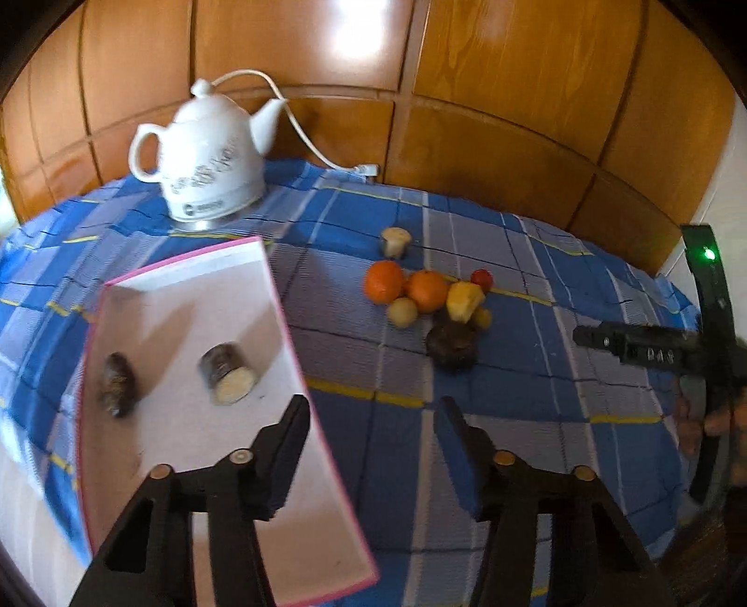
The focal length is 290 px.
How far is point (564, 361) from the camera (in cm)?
25.7
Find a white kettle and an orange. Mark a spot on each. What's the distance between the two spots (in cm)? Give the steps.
White kettle: at (208, 173), depth ~ 26.3 cm
Orange: at (385, 279), depth ~ 24.6 cm
Gap in the image plane ~ 24.5 cm
Depth gap = 26.3 - 24.6 = 1.7 cm
Distance = sqrt(gap in the image plane**2 + depth gap**2) = sqrt(24.5**2 + 1.7**2) = 24.6 cm
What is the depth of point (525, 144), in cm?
36.3
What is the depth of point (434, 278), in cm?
25.4
